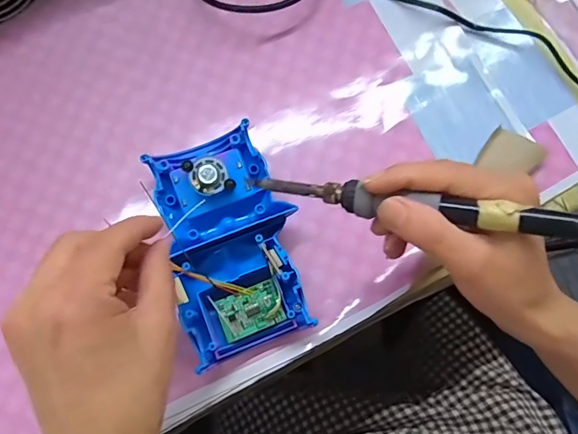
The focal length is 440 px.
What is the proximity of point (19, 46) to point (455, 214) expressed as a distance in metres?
0.39

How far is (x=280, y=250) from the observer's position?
30.2 centimetres

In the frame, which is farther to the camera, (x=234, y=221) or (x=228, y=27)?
(x=228, y=27)

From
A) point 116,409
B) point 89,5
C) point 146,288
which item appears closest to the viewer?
point 116,409

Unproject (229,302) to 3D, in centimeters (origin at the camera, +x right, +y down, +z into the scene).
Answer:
(-4.1, 5.9, 30.6)

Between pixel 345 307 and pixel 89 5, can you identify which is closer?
pixel 345 307

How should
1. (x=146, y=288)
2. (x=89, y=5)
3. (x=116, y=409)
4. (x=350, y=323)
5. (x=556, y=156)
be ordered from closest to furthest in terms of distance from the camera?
1. (x=116, y=409)
2. (x=146, y=288)
3. (x=350, y=323)
4. (x=556, y=156)
5. (x=89, y=5)

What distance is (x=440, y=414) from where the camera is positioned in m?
0.45

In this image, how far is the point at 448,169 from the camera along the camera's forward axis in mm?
234

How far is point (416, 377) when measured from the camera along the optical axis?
0.56m

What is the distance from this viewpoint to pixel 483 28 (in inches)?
15.01

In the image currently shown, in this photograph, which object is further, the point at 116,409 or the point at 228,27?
the point at 228,27

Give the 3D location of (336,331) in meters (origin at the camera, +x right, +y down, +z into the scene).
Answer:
(0.034, 0.082, 0.317)

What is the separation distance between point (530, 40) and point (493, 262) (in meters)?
0.25

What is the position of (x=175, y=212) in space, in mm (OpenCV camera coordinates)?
(-83, -3, 323)

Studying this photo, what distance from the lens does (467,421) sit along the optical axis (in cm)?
44.6

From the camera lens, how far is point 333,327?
1.040 ft

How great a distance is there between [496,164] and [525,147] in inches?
1.17

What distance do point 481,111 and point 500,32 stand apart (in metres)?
0.08

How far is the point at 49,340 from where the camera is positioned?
0.18 m

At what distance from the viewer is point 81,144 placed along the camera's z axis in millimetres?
361

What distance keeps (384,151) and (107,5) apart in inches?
10.84

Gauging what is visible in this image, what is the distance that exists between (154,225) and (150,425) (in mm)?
102
